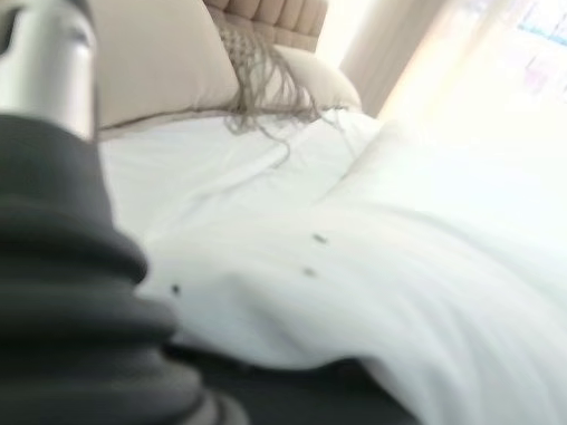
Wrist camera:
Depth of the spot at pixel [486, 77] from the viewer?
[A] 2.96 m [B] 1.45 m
A
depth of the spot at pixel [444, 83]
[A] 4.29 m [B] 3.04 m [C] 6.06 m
B
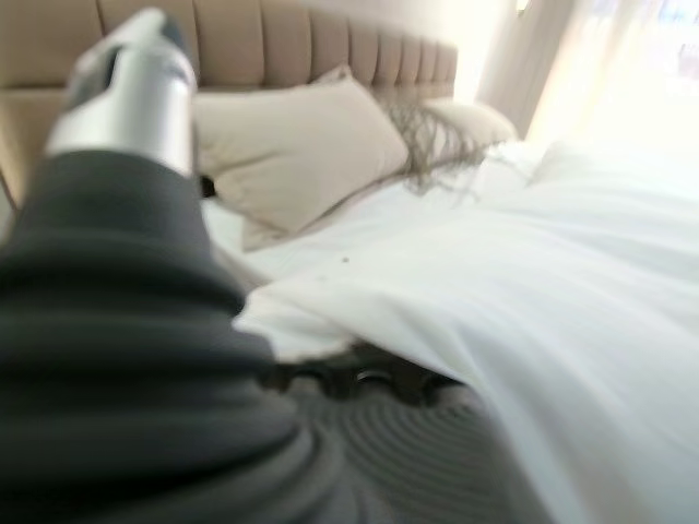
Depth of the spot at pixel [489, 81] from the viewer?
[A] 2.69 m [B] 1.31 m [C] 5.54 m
A
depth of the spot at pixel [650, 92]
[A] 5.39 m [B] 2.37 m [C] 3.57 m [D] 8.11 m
B
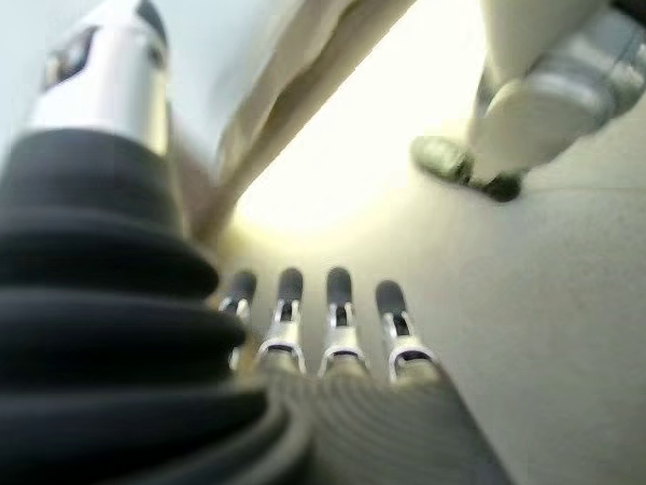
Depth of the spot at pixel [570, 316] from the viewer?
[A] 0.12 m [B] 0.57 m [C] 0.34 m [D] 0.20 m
B
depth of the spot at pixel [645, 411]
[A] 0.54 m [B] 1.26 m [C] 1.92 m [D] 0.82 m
A
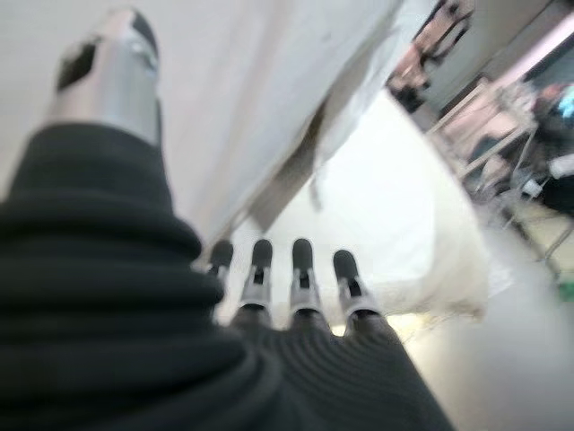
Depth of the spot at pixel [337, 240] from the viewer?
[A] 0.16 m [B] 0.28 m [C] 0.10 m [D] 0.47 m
D
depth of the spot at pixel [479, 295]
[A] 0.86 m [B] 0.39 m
A
